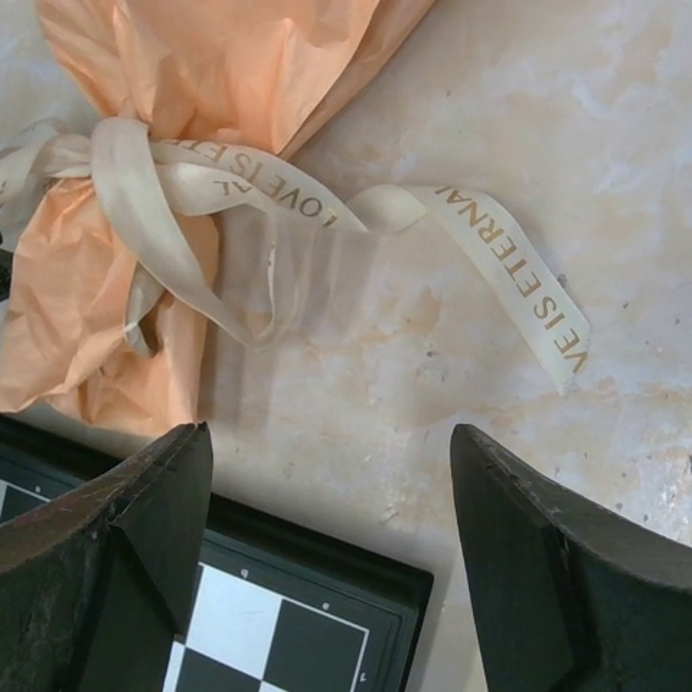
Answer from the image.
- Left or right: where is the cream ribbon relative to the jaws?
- To grasp the cream ribbon, the jaws have to slide left.
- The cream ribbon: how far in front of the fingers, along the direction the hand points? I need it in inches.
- In the gripper's forward direction, the gap from the tips to the cream ribbon measures 4.9 in.
